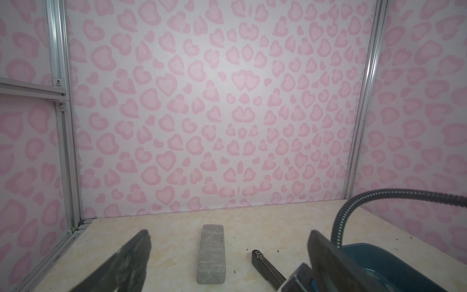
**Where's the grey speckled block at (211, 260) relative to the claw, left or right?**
left

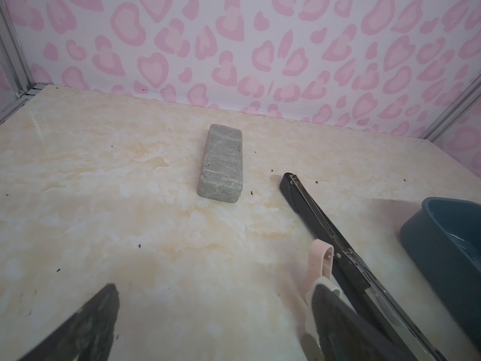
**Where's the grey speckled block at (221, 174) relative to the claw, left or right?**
right

